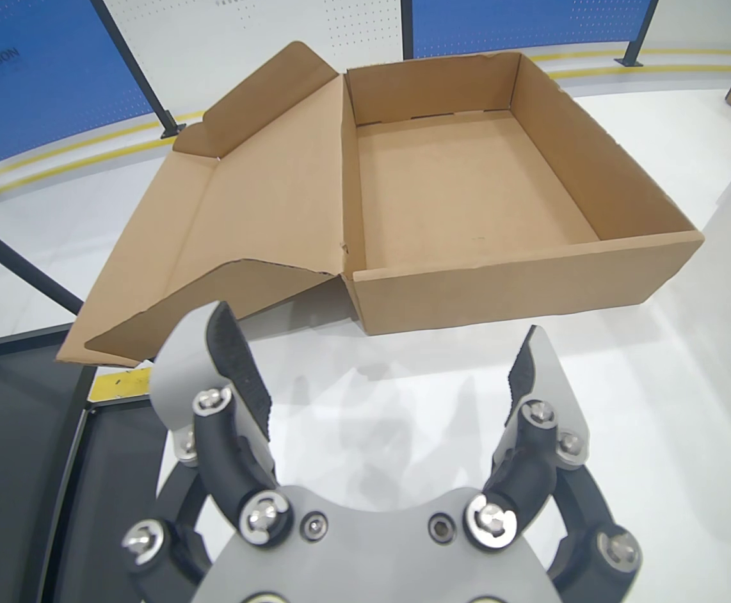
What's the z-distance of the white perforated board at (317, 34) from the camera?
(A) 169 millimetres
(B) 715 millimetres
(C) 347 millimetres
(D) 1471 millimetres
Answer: D
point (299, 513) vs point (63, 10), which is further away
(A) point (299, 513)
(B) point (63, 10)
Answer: B
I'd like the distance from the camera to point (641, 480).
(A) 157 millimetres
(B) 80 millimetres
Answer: A
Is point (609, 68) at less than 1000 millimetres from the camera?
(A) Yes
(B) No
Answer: B
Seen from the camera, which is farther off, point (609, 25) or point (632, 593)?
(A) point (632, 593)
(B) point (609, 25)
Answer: B
